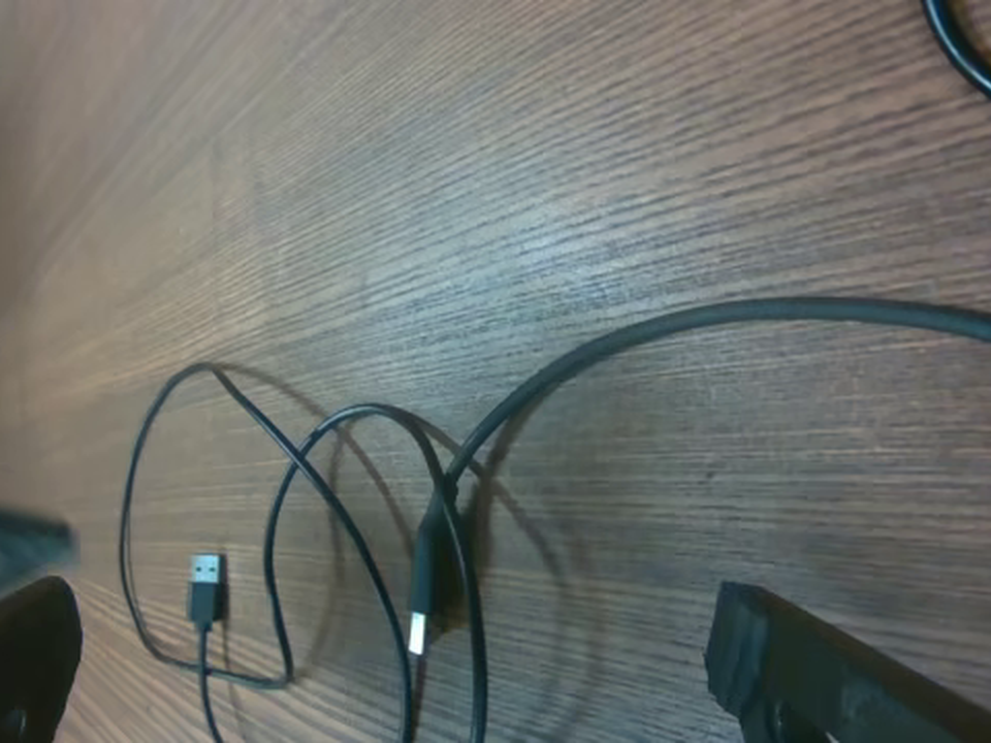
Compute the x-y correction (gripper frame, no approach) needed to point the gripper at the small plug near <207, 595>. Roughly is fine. left by 90 millimeters, then down by 146 millimeters
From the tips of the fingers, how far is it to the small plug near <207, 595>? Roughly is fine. 234 millimeters
